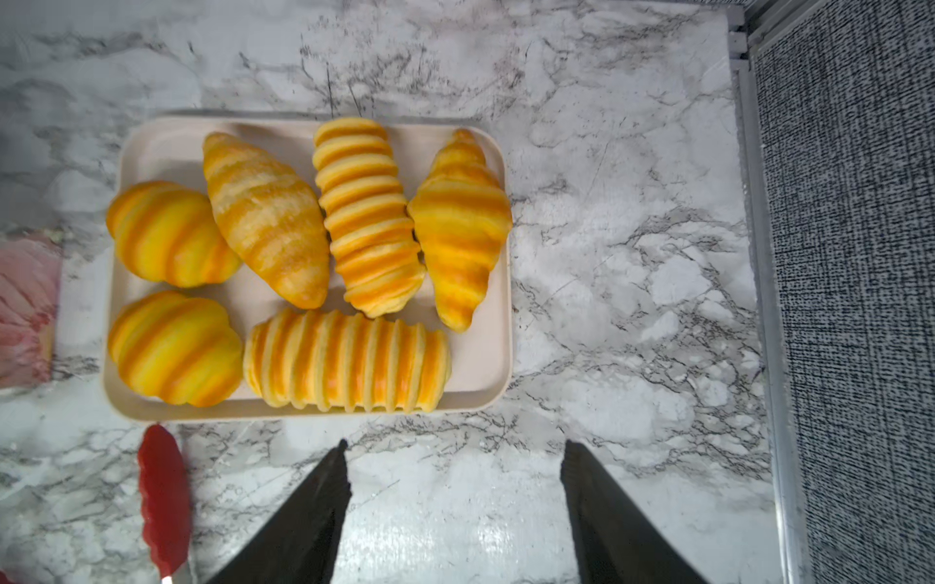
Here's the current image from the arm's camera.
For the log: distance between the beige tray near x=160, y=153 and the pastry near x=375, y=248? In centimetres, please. 20.2 cm
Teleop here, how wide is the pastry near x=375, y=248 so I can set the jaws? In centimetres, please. 6.1 cm
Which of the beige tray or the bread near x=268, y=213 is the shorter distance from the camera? The bread
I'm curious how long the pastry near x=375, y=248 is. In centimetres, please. 14.1 cm
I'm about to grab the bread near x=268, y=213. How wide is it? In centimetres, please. 6.5 cm
